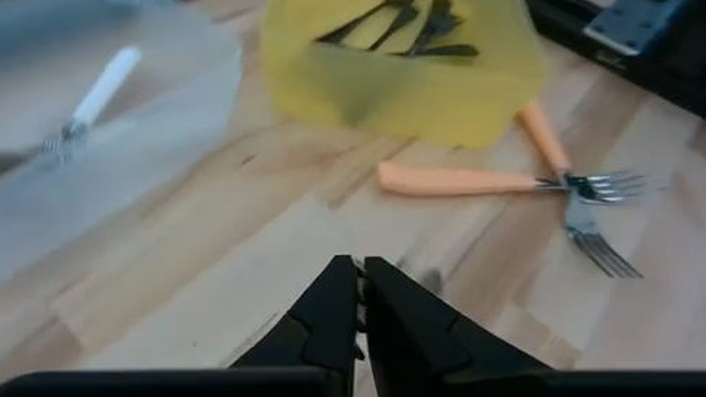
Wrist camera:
Q: Depth to pixel <703, 304>, please. [cm] Answer in a sentence.
A: I'd estimate 29cm.
Q: How much distance separates the camera from pixel <560, 91>? [cm] Tell me briefly.
A: Maybe 41cm.
Q: How far away from the viewer does pixel <128, 26> sit? [cm] Tell me briefly.
A: Around 31cm.
Q: What is the true 3D distance from pixel <128, 26> to pixel <642, 353>? [cm] Answer in a sentence.
A: My estimate is 37cm.
Q: Distance from pixel <109, 330> to pixel <19, 297>? [cm] Answer in a sentence.
A: It comes to 5cm.
Q: How much distance separates the camera from pixel <642, 353>? [cm] Tell me briefly.
A: Roughly 26cm.
Q: How far is pixel <158, 277> to pixel <703, 304>? [cm] Answer in a sentence.
A: I'd say 32cm.
